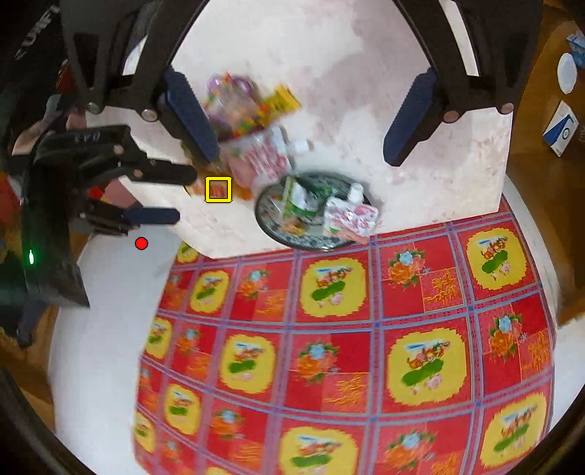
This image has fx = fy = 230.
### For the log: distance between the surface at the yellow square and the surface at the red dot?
About 81.8 cm.

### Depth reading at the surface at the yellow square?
About 29.8 cm.

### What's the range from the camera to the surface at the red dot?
About 82.8 cm.

